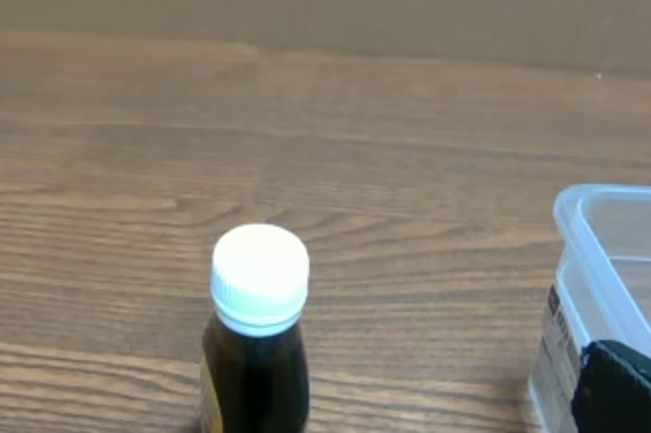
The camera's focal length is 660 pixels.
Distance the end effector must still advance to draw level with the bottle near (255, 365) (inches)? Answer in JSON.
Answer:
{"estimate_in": 2.9}
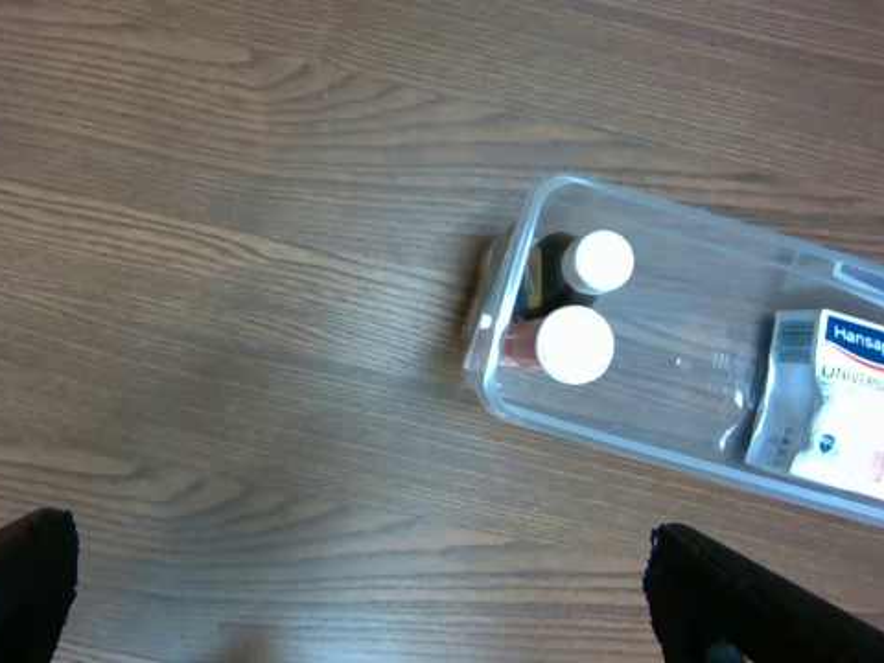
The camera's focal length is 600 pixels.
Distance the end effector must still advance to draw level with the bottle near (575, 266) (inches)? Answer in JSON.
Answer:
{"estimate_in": 8.0}
